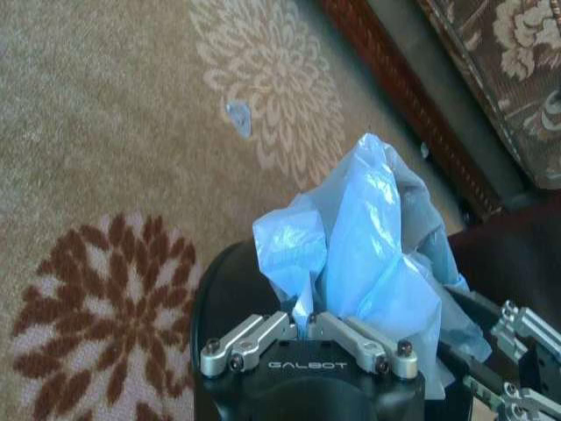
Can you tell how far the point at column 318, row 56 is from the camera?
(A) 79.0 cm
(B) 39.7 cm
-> (A)
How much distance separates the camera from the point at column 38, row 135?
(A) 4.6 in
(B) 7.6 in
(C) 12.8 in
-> (C)
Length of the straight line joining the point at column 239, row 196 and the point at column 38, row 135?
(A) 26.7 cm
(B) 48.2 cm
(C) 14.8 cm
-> (A)
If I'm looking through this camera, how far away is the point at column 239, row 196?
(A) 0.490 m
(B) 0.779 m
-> (A)
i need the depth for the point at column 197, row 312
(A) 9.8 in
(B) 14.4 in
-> (B)
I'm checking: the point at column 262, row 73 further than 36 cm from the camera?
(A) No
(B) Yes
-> (B)
